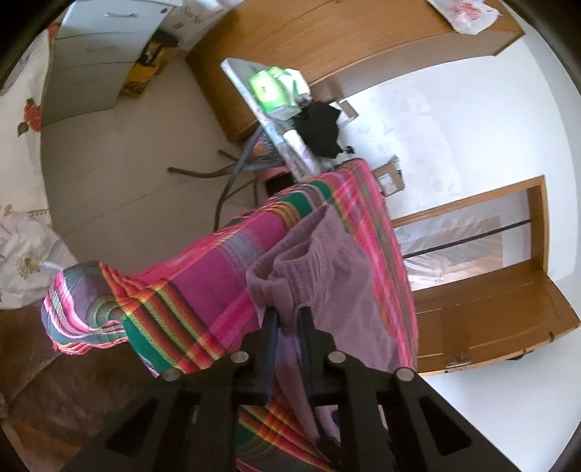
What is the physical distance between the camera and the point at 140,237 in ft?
2.259

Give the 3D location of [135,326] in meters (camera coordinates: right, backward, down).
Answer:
(-0.074, -0.087, 0.036)

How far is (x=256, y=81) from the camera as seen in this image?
440 mm

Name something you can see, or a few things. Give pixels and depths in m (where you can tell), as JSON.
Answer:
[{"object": "wooden wardrobe", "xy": [326, 39]}, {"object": "ironing board", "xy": [254, 94], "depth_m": 0.451}, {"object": "striped bedspread", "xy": [203, 286], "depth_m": 0.124}, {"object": "purple garment", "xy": [337, 275], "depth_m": 0.185}, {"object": "black cloth", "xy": [321, 125], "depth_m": 0.607}]

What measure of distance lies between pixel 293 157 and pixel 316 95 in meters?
0.813

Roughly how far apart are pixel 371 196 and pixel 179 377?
0.572m

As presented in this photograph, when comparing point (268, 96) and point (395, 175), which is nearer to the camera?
point (268, 96)

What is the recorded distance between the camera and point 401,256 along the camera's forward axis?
736mm

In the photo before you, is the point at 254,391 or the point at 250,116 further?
the point at 250,116

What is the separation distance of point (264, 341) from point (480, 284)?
2.193 m

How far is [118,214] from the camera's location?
0.629m

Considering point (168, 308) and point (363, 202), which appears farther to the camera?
point (363, 202)

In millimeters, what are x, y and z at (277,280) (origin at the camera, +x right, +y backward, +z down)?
(-6, -134, 16)

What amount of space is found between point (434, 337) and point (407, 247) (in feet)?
2.817

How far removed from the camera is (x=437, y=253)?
1720mm

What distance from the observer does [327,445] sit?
0.446ft

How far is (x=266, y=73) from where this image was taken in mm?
430

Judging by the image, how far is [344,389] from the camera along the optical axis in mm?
67
